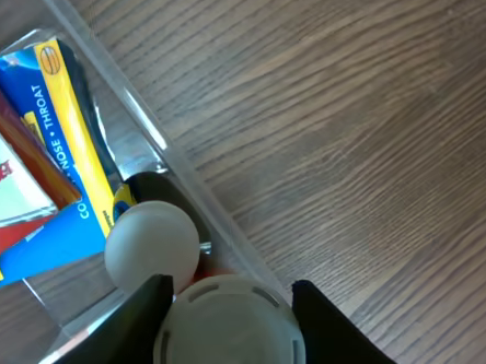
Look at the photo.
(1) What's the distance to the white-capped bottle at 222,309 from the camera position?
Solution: 7.2 cm
